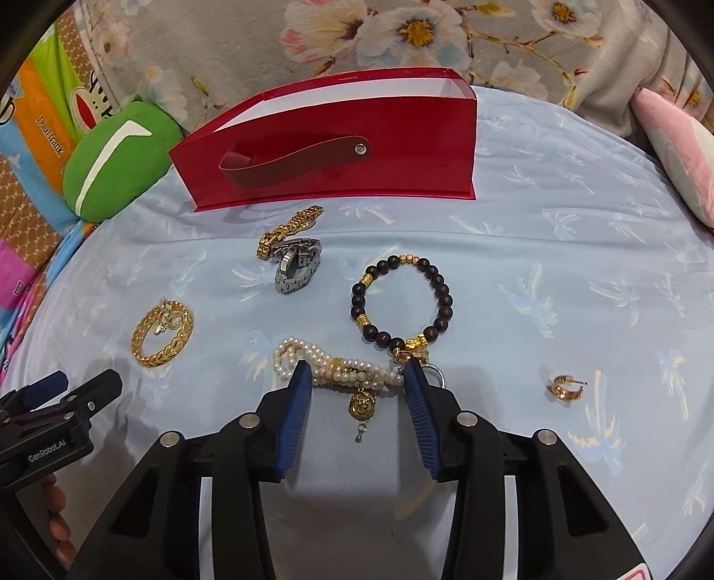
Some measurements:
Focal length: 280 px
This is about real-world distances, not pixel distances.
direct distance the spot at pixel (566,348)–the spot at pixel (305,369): 13.7 cm
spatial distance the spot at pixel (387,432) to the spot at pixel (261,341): 8.9 cm
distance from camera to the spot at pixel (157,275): 21.9 cm
